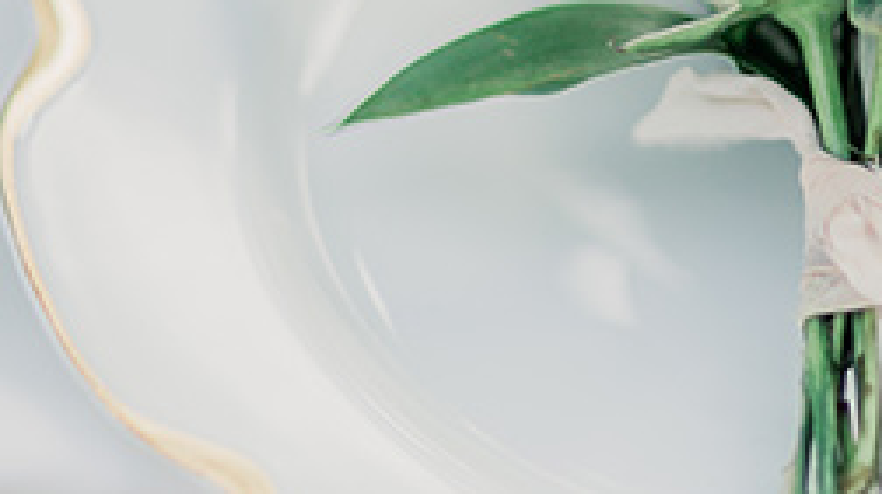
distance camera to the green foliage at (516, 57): 0.486 meters.
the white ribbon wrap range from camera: 0.468 meters.
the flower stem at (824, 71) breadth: 0.004 meters.
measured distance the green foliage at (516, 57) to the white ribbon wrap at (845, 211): 0.047 meters.
